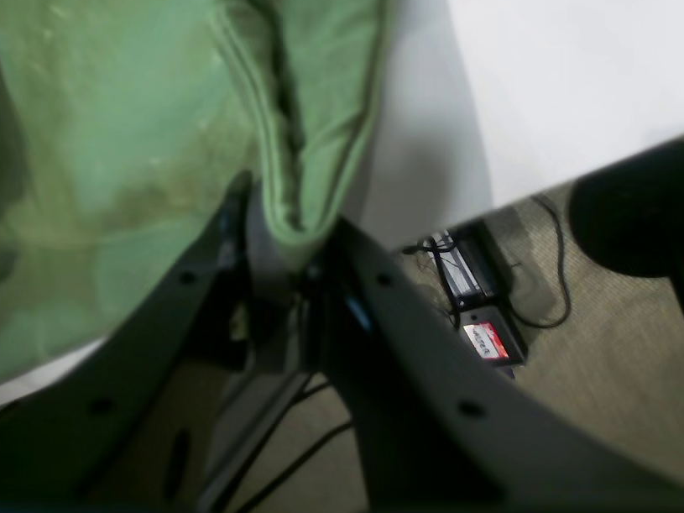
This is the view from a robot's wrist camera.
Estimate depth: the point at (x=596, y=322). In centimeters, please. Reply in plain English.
The point at (x=596, y=322) lies at roughly 96.0 cm from the camera.

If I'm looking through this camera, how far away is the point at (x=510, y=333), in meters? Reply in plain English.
The point at (x=510, y=333) has a depth from the camera of 0.961 m.

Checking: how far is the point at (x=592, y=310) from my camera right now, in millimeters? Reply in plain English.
From the lens, the point at (x=592, y=310) is about 955 mm away.

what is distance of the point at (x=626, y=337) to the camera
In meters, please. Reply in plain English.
The point at (x=626, y=337) is at a depth of 0.950 m.

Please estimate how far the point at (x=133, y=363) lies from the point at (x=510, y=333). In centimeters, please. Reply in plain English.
The point at (x=133, y=363) and the point at (x=510, y=333) are 97.7 cm apart.

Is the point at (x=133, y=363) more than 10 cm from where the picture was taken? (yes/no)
no

